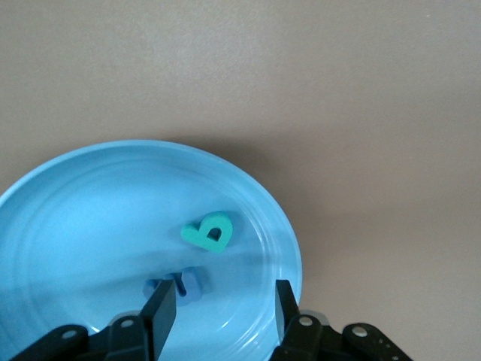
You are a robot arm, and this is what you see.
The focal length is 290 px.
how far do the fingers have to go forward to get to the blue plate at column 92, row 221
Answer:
Approximately 0.022 metres.
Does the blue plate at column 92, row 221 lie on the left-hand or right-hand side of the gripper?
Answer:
Left.
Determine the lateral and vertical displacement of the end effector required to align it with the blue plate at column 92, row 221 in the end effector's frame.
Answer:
Left by 0.084 metres, up by 0.037 metres.
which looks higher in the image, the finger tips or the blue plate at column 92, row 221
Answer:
The blue plate at column 92, row 221.
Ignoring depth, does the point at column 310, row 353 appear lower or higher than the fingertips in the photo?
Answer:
Lower.
